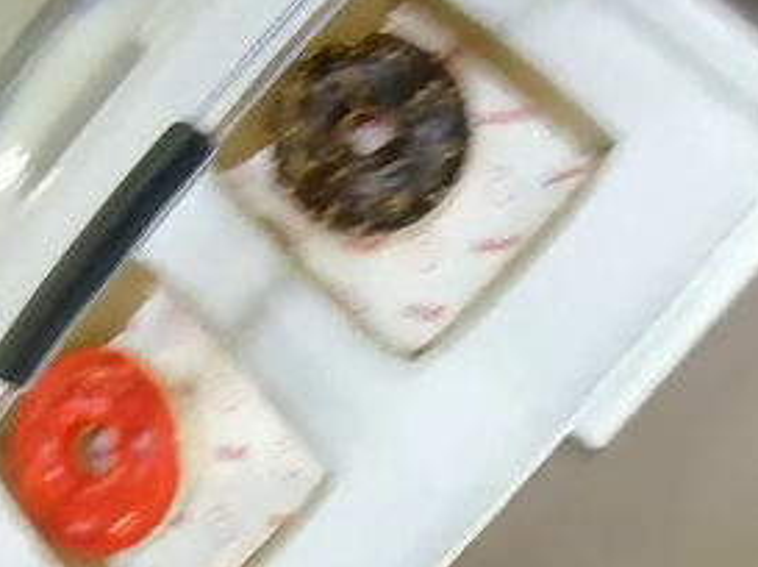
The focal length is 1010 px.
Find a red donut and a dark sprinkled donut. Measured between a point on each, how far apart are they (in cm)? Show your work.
Red donut: pixel (98, 446), depth: about 43.7 cm
Dark sprinkled donut: pixel (370, 112), depth: about 43.2 cm
Difference across the image: about 19.6 cm
Depth difference = 43.7 - 43.2 = 0.5 cm
Distance = sqrt(difference across the image^2 + depth difference^2) = sqrt(19.6^2 + 0.5^2) = 19.6 cm
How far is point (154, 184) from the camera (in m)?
0.270
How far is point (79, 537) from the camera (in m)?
0.433
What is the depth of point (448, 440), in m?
0.444
